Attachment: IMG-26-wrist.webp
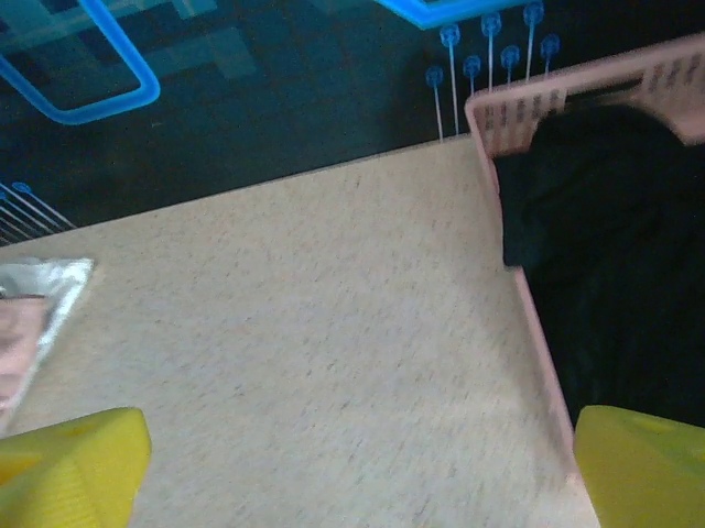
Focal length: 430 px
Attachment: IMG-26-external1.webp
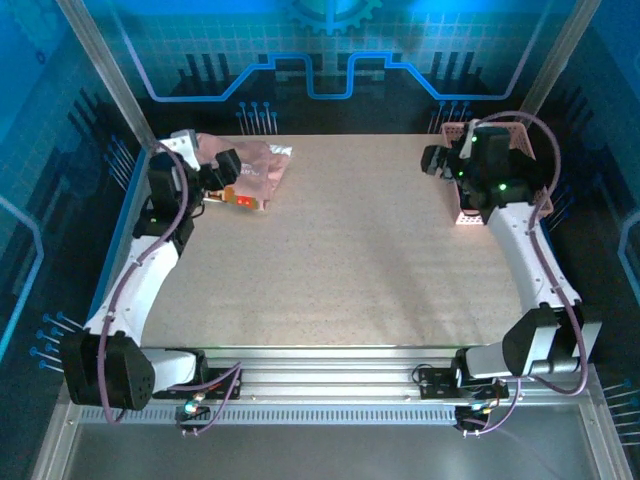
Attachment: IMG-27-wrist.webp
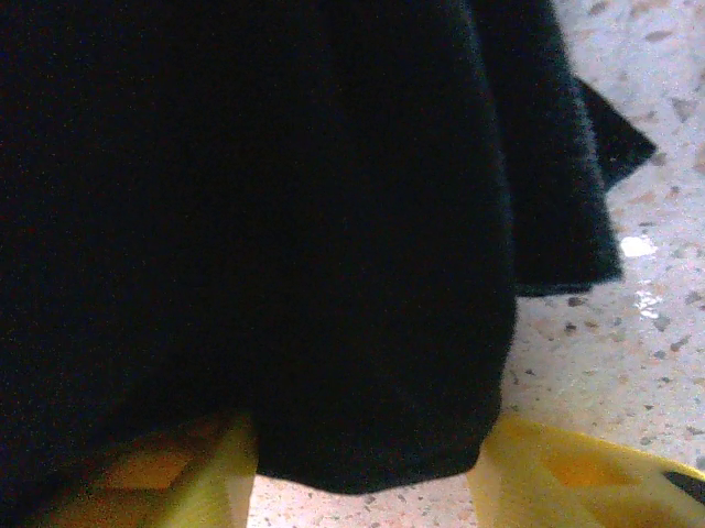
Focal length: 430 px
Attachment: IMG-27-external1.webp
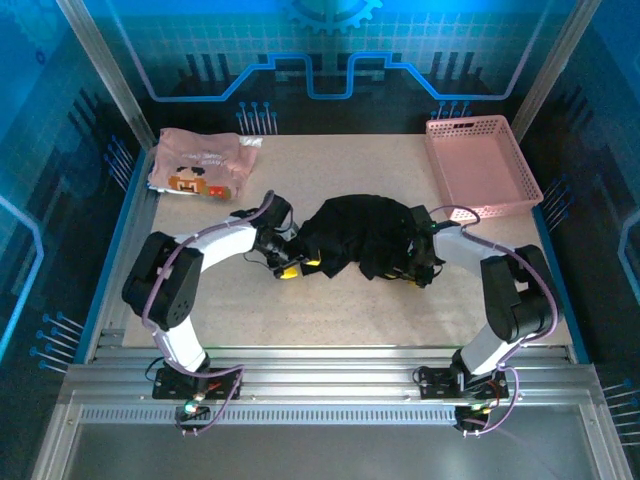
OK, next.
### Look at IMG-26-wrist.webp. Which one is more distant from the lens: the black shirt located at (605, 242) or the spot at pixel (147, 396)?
the spot at pixel (147, 396)

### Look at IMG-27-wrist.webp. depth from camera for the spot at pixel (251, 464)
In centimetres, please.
around 8.9 cm

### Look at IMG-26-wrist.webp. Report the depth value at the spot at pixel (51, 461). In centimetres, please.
around 6.8 cm

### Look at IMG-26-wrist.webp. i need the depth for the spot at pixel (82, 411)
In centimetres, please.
around 44.0 cm

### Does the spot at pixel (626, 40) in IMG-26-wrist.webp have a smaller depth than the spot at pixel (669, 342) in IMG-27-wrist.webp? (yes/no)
no

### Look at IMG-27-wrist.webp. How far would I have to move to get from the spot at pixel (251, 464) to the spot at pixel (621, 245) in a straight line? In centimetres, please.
around 8.0 cm

